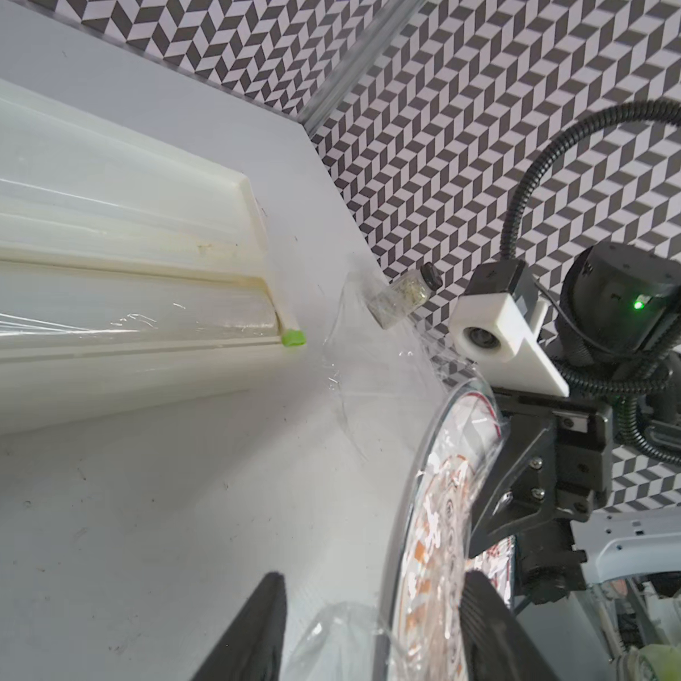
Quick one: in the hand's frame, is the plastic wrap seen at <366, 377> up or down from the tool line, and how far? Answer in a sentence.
The gripper's vertical error to the plastic wrap seen at <366, 377>, expressed in its own frame, is 192 mm down.
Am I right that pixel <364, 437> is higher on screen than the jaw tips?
Yes.
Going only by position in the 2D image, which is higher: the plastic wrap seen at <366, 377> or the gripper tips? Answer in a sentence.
In the 2D image, the plastic wrap seen at <366, 377> appears higher than the gripper tips.
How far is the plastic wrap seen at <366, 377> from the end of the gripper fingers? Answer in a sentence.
Right now, the plastic wrap seen at <366, 377> is 449 mm from the gripper tips.
